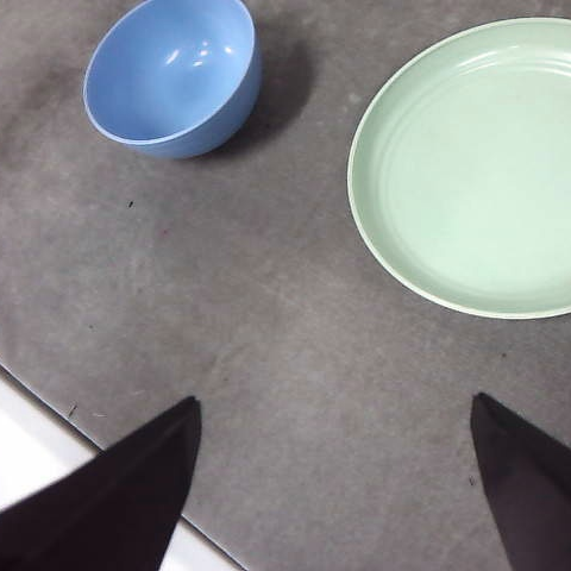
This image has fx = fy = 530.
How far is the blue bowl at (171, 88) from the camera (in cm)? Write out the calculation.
Physical size ≈ 13.0 cm
Edges: (85, 79), (259, 79)
Size in the image = 259 − 85 = 174 px
Depth = focal length × physical size ÷ size in the image = 530 × 13.0 ÷ 174 = 39.6 cm
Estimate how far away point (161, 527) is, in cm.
10.1
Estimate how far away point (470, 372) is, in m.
0.309
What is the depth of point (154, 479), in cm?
9.6
